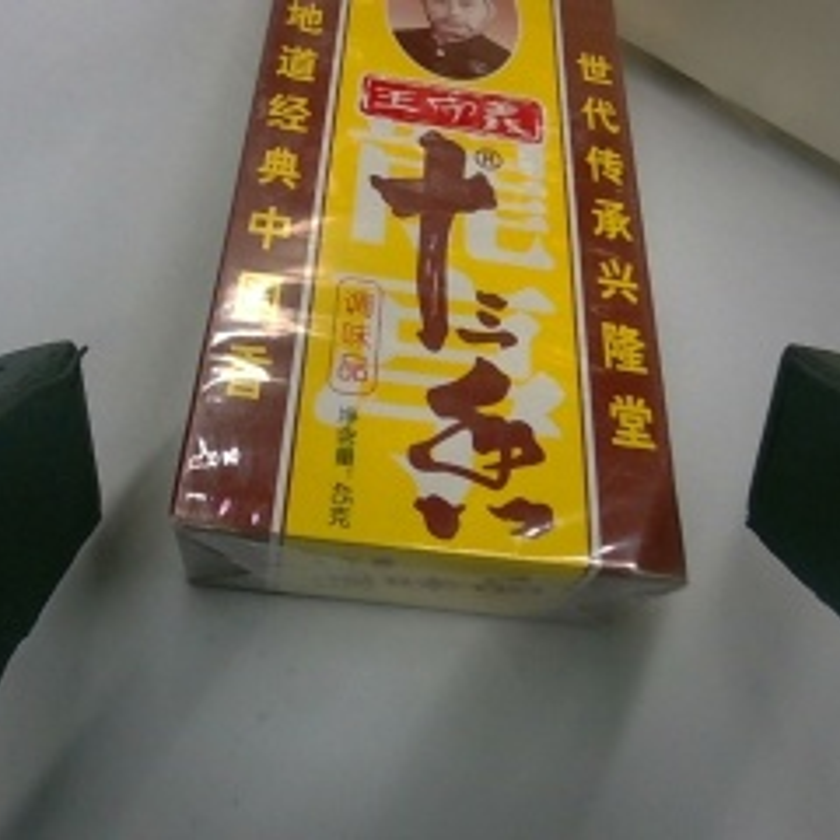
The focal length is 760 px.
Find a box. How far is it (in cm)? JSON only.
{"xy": [425, 467], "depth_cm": 8.8}
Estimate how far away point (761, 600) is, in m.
0.112
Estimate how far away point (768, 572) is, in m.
0.114
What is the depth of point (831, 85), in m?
0.139
